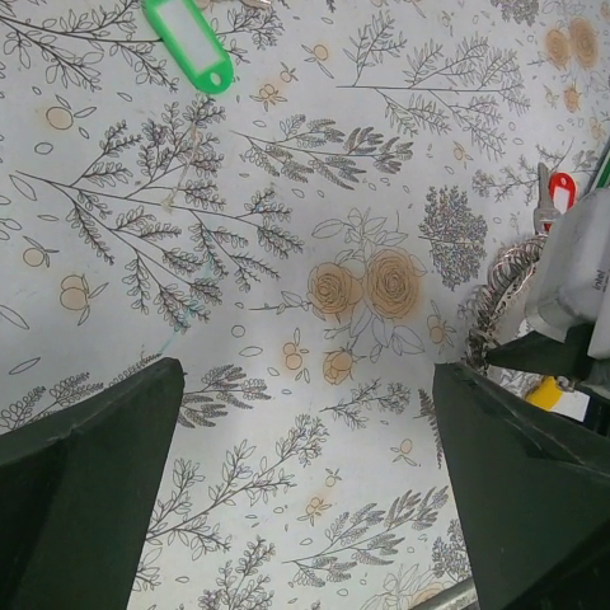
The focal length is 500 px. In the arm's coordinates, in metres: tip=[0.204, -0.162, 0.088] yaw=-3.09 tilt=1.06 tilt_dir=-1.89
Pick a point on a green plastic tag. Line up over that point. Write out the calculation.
Green plastic tag: pixel (192, 43)
Going straight down, the gripper lands at: (207, 365)
Error right in the picture ≈ -0.013 m
Error up in the picture ≈ 0.140 m
Picture right, in the arm's axes = (cos(yaw), sin(yaw)) = (cos(-3.09), sin(-3.09)) = (-0.999, -0.052)
Picture up, in the arm's axes = (-sin(yaw), cos(yaw)) = (0.052, -0.999)
Move = error right × picture right + error up × picture up = -0.013 × (-0.999, -0.052) + 0.140 × (0.052, -0.999) = (0.020, -0.139) m
Target = tip + move = (0.204, -0.162) + (0.020, -0.139) = (0.224, -0.301) m
Length of the move = √(0.020² + (-0.139)²) = 0.140 m
Lined up to begin with (within 0.02 m)? 0.140 ≥ 0.02, so no
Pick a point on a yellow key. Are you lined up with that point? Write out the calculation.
Yellow key: pixel (545, 397)
Going straight down, the gripper lands at: (207, 365)
Error right in the picture ≈ 0.241 m
Error up in the picture ≈ -0.025 m
Picture right, in the arm's axes = (cos(yaw), sin(yaw)) = (cos(-3.09), sin(-3.09)) = (-0.999, -0.052)
Picture up, in the arm's axes = (-sin(yaw), cos(yaw)) = (0.052, -0.999)
Move = error right × picture right + error up × picture up = 0.241 × (-0.999, -0.052) + (-0.025) × (0.052, -0.999) = (-0.242, 0.012) m
Target = tip + move = (0.204, -0.162) + (-0.242, 0.012) = (-0.038, -0.150) m
Length of the move = √((-0.242)² + 0.012²) = 0.242 m
Lined up (within 0.02 m)? 0.242 ≥ 0.02, so no
